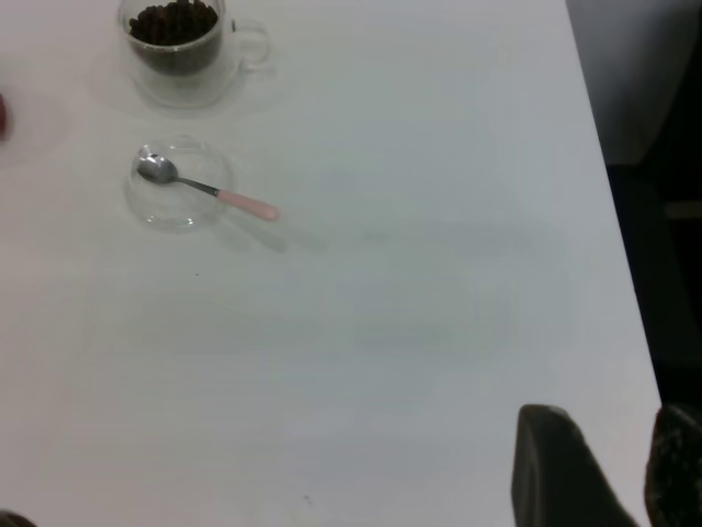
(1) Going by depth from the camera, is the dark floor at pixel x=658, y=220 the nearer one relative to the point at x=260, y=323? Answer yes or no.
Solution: No.
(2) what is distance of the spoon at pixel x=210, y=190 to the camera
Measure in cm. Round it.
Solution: 55 centimetres.
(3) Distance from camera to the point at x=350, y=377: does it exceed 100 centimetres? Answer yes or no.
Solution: No.
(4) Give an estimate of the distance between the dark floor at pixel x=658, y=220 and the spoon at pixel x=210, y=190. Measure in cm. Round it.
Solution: 55 centimetres.
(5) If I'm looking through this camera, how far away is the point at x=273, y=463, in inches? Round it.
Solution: 18 inches.
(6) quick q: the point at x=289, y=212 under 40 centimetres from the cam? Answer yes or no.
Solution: No.
